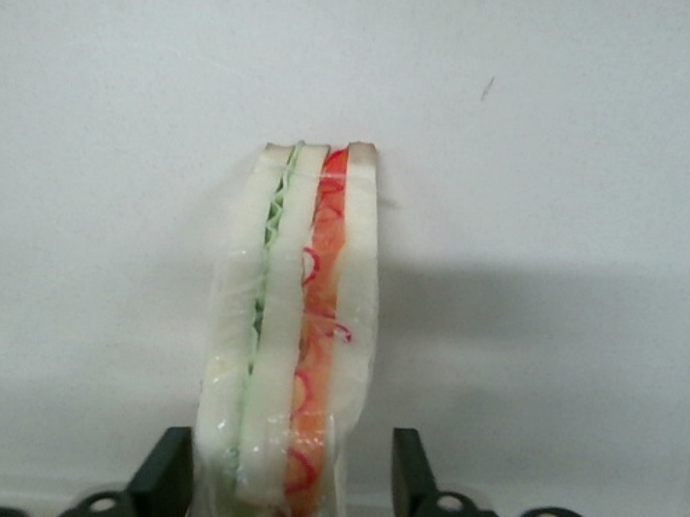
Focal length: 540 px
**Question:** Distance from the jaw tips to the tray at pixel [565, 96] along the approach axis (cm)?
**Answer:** 7.3

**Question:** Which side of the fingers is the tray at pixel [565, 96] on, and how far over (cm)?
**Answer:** 10.5 right

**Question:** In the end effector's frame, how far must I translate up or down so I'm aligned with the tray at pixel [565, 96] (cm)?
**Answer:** 11.5 up

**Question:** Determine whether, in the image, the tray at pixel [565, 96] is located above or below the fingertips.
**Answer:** above

